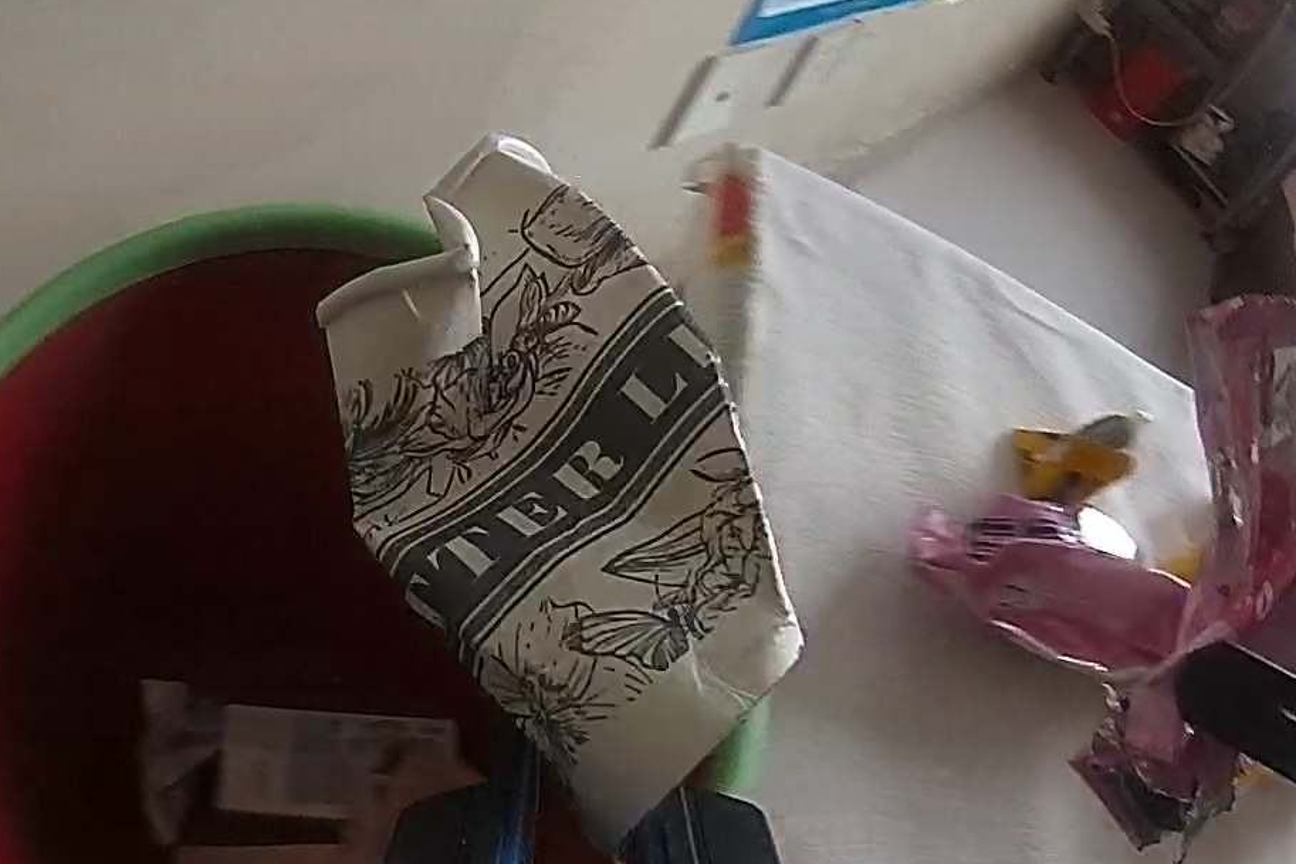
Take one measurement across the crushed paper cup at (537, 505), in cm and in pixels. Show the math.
True size ≈ 4.8 cm
Edges: (411, 605), (720, 362)
Apparent size = √((720 - 411)² + (605 - 362)²) = 393 px
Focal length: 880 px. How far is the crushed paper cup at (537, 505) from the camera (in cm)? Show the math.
Depth = focal length · true size / apparent size = 880 · 4.8 / 393 = 10.7 cm
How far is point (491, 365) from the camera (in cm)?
10.6
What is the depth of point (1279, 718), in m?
0.126
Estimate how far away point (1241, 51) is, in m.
1.584
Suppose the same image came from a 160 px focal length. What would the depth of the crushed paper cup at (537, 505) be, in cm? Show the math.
Depth = focal length · true size / apparent size = 160 · 4.8 / 393 = 2.0 cm
